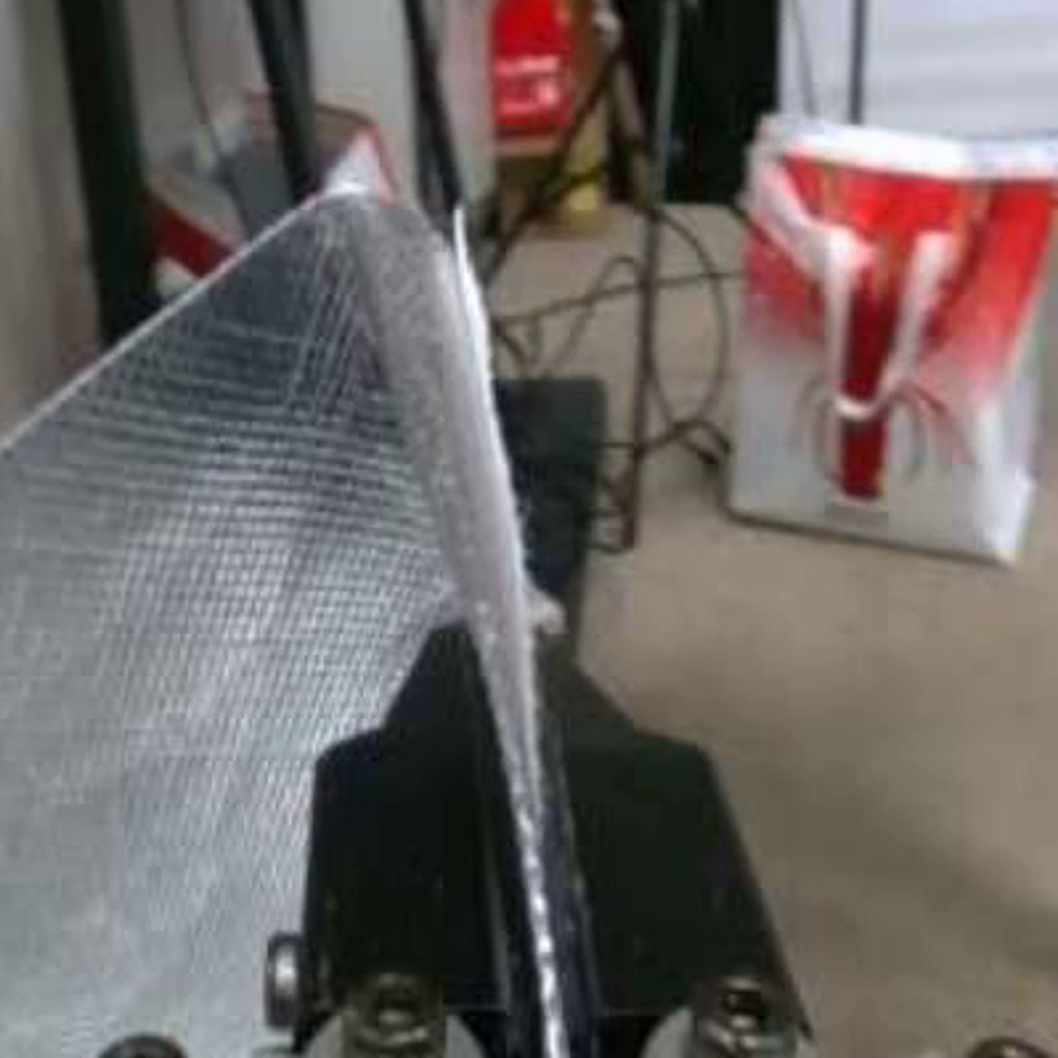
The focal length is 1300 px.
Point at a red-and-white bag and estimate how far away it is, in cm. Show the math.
Position in the image: (886, 372)
Edges: (745, 323), (1037, 352)
Span in the image = √((1037 − 745)² + (352 − 323)²) = 293 px
Real span ≈ 28.5 cm
Depth = focal length × real span ÷ span in the image = 1300 × 28.5 ÷ 293 = 126.5 cm
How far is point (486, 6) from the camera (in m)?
2.445
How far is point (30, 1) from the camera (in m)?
1.036
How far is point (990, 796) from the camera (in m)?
1.027
